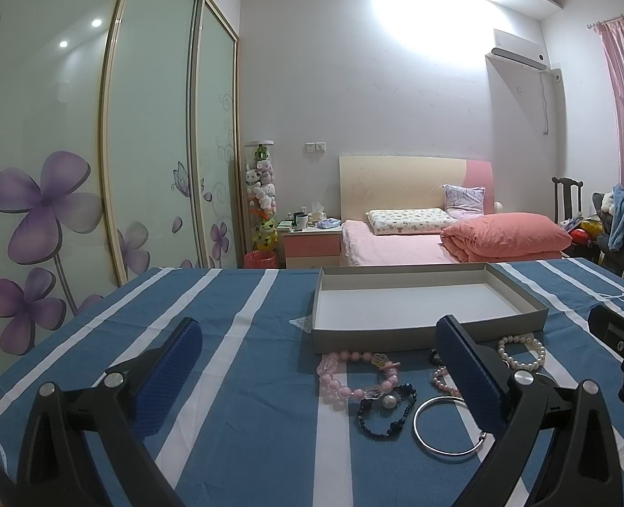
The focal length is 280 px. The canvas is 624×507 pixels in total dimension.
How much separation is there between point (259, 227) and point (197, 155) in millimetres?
893

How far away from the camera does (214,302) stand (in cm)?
44.3

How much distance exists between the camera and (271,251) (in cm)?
227.1

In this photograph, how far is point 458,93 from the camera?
2031mm

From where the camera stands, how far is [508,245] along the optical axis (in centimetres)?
113.8

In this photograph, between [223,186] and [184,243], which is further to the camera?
[223,186]

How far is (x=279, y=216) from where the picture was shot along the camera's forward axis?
243.5cm

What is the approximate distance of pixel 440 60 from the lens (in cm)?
194.7

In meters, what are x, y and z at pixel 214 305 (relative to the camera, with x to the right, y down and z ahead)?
(-0.159, 0.086, 0.436)

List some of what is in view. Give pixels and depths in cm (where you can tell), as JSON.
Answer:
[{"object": "empty grey box lid", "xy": [425, 331], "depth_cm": 28.9}, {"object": "dark bead bracelet", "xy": [386, 411]}, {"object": "large pink bead bracelet", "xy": [357, 375]}, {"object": "silver bangle", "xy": [448, 428]}, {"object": "white pearl bracelet", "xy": [521, 352]}, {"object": "nightstand", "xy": [312, 245], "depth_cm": 214.7}]

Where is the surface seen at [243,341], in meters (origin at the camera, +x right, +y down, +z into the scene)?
(-0.087, 0.112, 0.338)

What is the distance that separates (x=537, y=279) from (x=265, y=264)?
6.118ft

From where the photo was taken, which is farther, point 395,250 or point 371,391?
point 395,250

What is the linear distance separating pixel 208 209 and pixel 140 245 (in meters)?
0.75

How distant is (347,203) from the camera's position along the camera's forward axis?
230.5 cm

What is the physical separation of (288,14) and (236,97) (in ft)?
3.21

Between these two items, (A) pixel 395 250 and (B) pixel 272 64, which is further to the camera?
(B) pixel 272 64

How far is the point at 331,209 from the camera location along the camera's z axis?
7.868 ft
